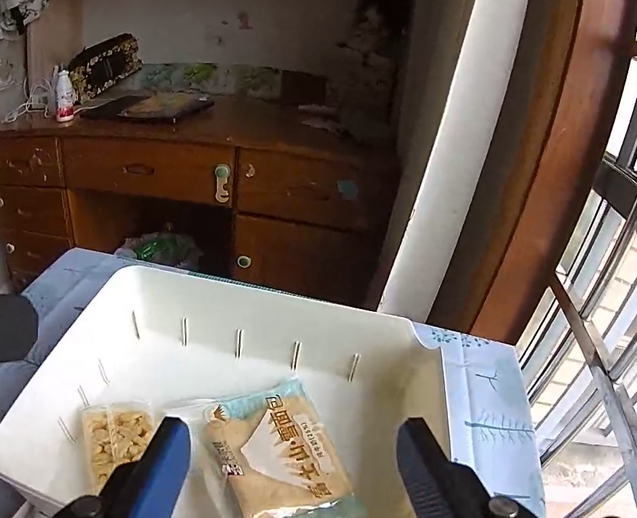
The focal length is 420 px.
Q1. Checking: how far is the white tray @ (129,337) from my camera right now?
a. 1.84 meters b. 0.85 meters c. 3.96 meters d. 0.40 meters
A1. d

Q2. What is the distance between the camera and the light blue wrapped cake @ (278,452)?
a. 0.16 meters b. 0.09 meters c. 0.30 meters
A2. c

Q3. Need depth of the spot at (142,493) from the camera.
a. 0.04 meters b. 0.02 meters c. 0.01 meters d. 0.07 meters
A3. d

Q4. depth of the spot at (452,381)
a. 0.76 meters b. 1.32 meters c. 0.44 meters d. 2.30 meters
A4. c

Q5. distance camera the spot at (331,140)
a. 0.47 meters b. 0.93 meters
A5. b

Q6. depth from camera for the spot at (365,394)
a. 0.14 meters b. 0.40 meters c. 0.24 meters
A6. b

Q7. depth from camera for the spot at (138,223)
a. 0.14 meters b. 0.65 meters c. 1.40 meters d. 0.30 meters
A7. c

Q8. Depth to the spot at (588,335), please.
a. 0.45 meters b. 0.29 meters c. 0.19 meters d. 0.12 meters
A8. a

